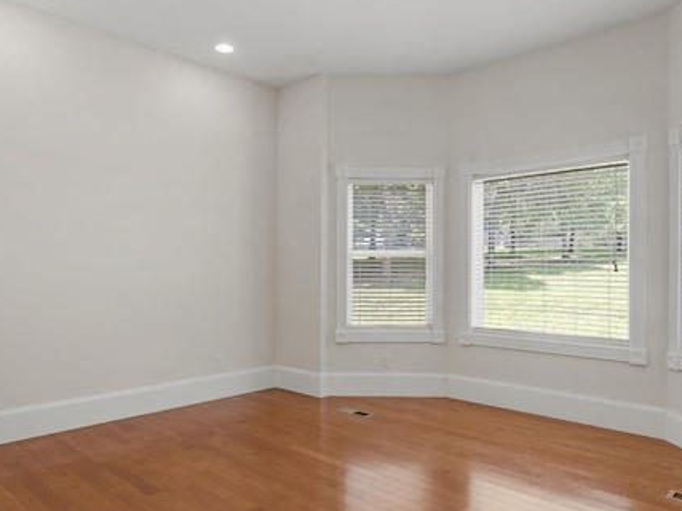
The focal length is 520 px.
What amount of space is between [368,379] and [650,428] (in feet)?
7.79

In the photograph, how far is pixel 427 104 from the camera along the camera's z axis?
5.15 metres

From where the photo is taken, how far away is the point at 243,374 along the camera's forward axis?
17.2 ft

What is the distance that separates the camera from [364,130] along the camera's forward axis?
518cm

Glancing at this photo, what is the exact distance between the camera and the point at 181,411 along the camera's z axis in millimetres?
4554

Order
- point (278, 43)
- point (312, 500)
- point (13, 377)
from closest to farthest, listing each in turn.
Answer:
1. point (312, 500)
2. point (13, 377)
3. point (278, 43)

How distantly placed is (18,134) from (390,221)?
3.19m

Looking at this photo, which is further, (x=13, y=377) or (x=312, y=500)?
(x=13, y=377)

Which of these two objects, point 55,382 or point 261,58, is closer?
point 55,382

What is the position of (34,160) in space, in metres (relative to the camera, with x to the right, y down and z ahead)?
(-2.28, -0.70, 3.89)

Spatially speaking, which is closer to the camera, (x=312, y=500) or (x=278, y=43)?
(x=312, y=500)

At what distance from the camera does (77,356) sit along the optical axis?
13.4 feet

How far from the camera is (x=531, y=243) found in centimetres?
463

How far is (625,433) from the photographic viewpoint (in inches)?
157

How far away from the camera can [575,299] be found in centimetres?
436

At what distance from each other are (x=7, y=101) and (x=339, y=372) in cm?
356

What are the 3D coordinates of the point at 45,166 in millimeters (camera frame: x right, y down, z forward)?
(-2223, -664, 3944)

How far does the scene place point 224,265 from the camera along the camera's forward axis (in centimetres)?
512

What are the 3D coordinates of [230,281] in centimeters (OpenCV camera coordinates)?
(-109, 26, 517)

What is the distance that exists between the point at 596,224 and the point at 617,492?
214 centimetres

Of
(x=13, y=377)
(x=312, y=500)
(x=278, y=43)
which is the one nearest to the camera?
(x=312, y=500)

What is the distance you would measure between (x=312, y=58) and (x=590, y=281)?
3078 millimetres

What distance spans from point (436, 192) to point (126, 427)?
3.42 m
